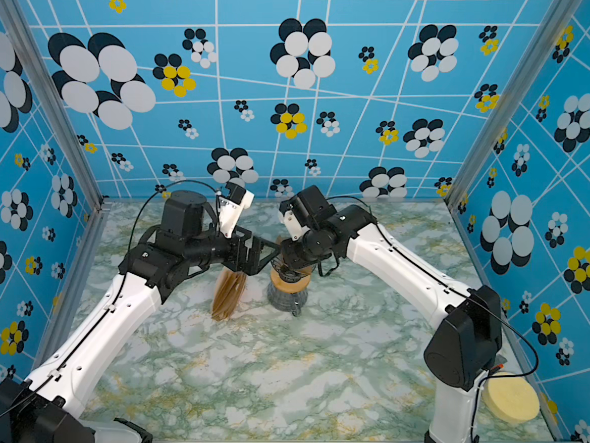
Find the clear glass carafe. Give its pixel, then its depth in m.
(293, 302), 0.901 m
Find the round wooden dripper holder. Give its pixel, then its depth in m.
(290, 288), 0.901 m
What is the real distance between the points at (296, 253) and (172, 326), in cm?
39.8
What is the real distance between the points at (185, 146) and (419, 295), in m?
0.801
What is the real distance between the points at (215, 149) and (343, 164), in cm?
40.3
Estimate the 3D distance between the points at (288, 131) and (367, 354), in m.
0.642
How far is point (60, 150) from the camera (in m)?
1.056
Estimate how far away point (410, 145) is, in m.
1.107
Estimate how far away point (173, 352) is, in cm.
91.1
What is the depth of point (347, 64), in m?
0.931
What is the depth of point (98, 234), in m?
1.170
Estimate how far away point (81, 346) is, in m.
0.445
